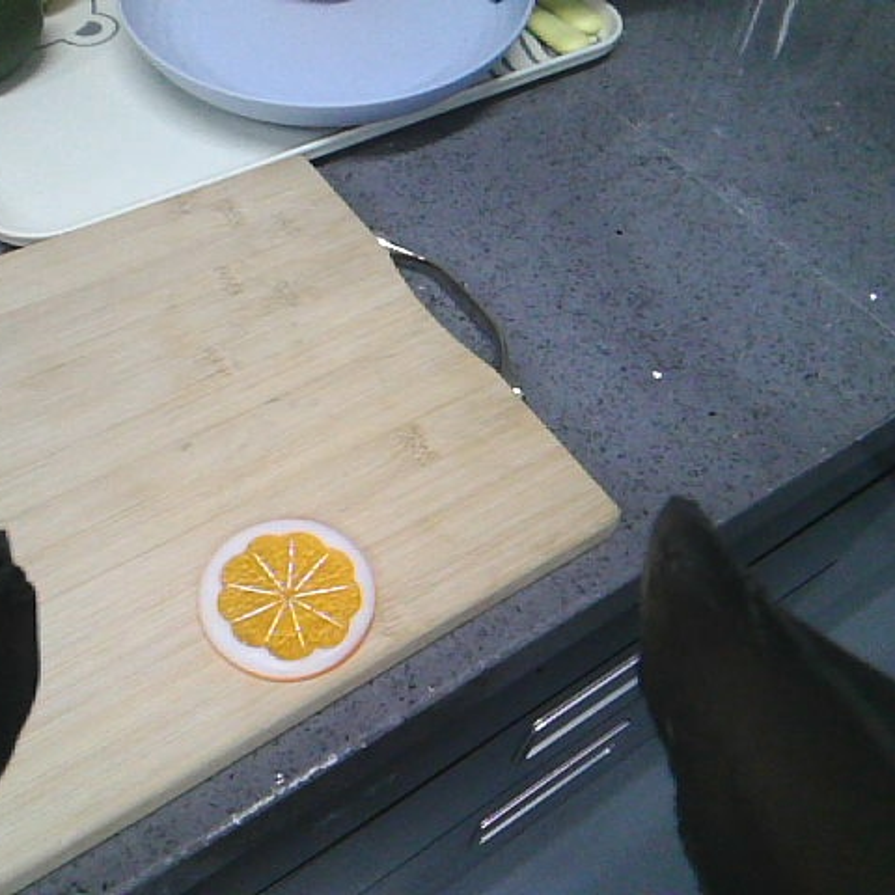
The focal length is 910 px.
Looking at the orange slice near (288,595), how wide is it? 5.8 cm.
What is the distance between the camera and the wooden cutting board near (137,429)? 34.7 cm.
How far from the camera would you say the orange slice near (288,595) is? 30.4 cm.
